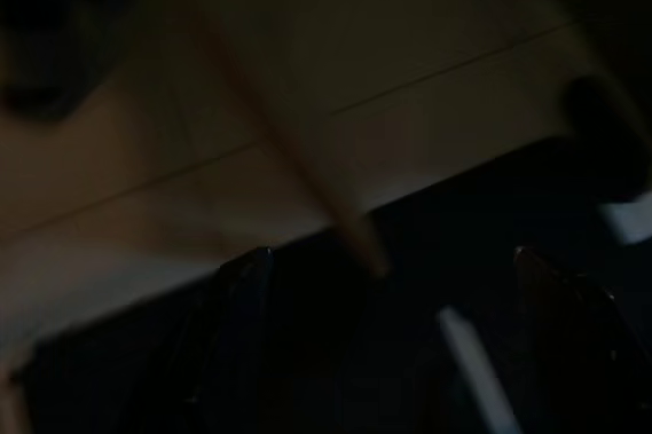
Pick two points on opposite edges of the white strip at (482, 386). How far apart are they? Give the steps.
Actual size ≈ 4.0 cm
Opposite edges: (472, 391), (498, 379)
Size in the image = √((498 − 472)² + (391 − 379)²) = 29 px
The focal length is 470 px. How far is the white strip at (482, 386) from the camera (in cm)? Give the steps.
Depth = focal length × actual size ÷ size in the image = 470 × 4.0 ÷ 29 = 64.8 cm
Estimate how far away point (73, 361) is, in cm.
64.9
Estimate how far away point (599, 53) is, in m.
0.784
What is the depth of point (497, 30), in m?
0.825
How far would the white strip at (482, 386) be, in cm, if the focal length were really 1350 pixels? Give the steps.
Depth = focal length × actual size ÷ size in the image = 1350 × 4.0 ÷ 29 = 186.2 cm
